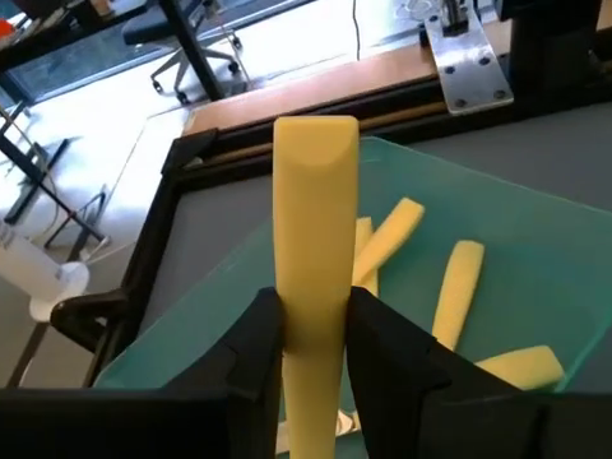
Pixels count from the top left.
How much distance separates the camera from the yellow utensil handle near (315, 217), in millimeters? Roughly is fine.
90 millimeters
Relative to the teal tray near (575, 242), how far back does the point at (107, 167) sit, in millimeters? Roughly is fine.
2041 millimeters
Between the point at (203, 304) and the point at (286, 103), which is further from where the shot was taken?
The point at (286, 103)
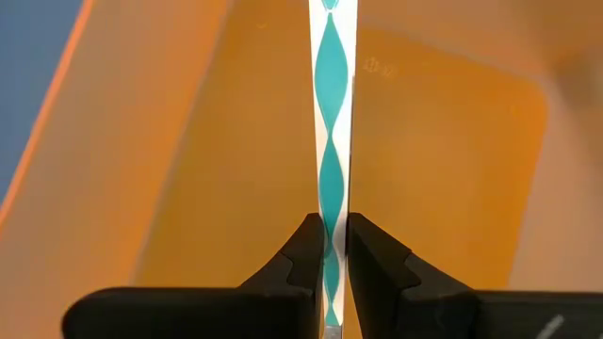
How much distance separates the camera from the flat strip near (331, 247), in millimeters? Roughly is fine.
93 millimeters
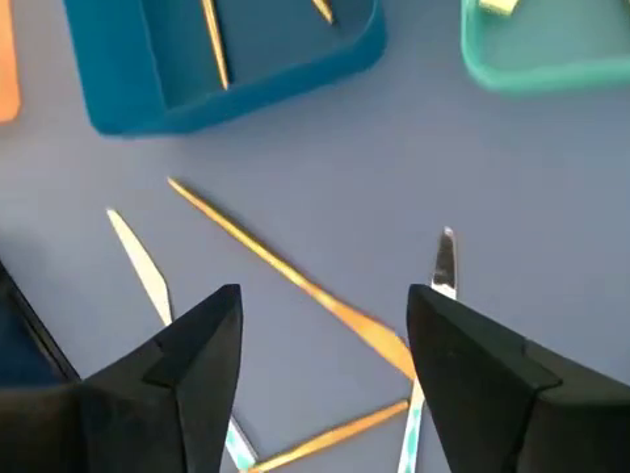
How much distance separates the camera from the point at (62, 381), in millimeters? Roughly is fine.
405 millimeters
